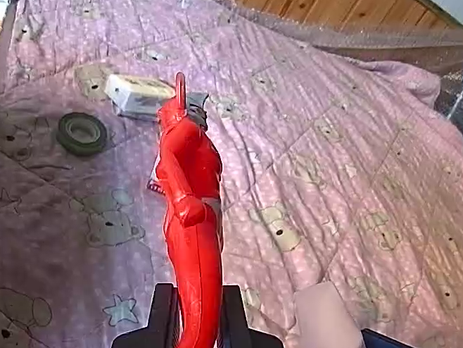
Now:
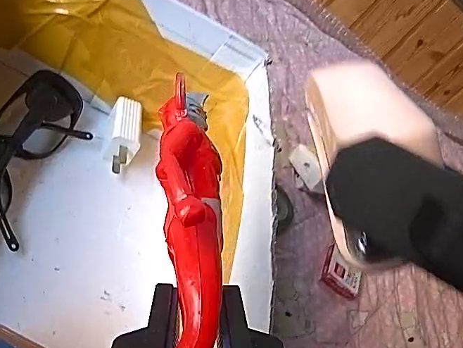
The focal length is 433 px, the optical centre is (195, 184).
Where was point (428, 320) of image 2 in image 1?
[303, 212]
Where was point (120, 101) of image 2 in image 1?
out of view
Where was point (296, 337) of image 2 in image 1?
[121, 243]
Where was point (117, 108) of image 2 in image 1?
out of view
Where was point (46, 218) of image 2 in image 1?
out of view
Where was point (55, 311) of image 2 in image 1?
out of view
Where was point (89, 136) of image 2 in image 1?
out of view
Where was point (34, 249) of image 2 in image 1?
out of view
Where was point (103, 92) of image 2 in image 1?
out of view
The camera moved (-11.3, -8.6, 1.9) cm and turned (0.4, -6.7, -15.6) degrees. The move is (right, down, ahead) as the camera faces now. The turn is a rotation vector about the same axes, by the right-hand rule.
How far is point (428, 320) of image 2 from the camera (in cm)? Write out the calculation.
Match in image 1: (303, 212)
Lens distortion: too large to triangulate
Estimated depth: about 43.5 cm
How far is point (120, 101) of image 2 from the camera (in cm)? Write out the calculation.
Match in image 1: out of view, so can't triangulate
Estimated depth: about 32.8 cm
